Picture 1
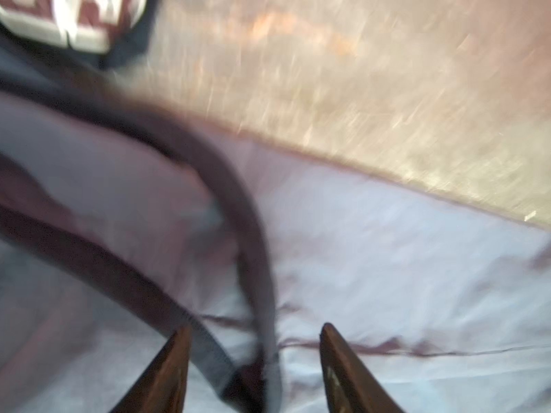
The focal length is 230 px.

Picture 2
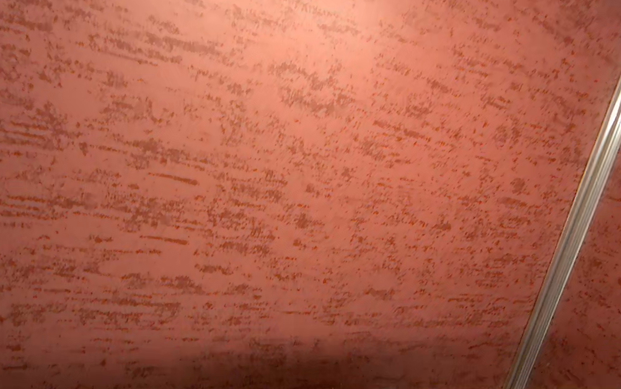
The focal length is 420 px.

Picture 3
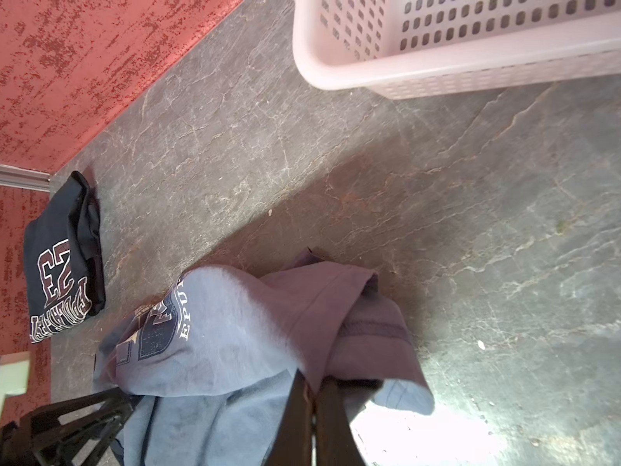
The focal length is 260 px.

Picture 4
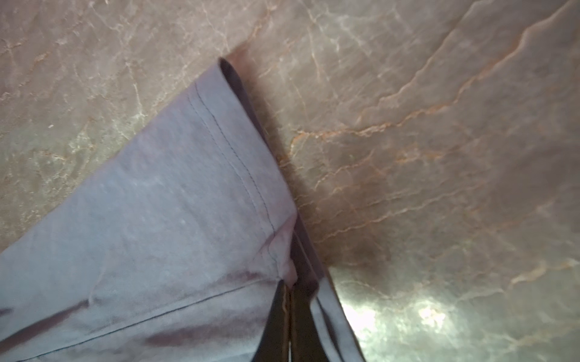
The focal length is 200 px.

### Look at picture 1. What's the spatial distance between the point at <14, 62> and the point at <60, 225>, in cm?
The distance is about 6.6 centimeters.

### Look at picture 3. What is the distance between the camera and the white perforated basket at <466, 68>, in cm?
12.6 centimeters.

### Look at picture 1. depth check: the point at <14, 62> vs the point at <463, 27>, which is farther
That's the point at <463, 27>.

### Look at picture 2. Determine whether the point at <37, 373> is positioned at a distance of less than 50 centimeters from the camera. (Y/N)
N

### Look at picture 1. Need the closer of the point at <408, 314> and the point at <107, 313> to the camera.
The point at <107, 313> is nearer the lens.

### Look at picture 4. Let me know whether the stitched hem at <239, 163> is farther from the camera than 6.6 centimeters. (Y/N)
Y

